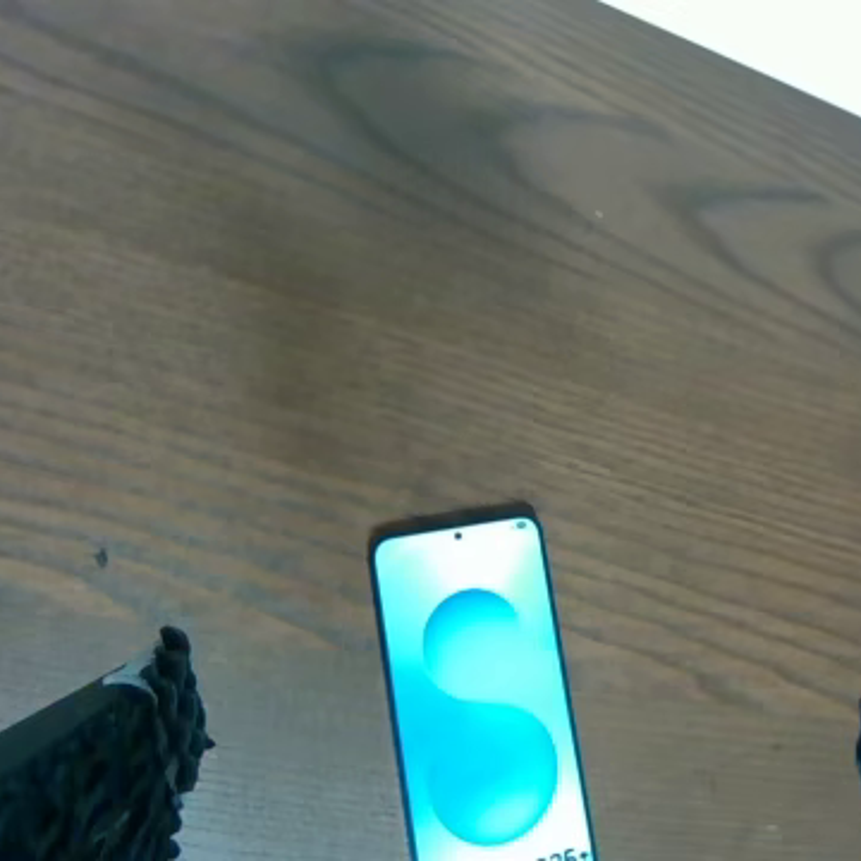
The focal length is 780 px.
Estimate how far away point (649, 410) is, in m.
0.381
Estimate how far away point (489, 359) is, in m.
0.356
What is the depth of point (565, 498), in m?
0.357
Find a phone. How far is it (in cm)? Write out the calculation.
Pixel: (489, 754)
Opposite edges: (390, 706), (565, 679)
Span in the image = √((565 - 390)² + (706 - 679)²) = 177 px
Real span ≈ 7.3 cm
Distance from the camera = focal length × real span / span in the image = 780 × 7.3 / 177 = 32.2 cm
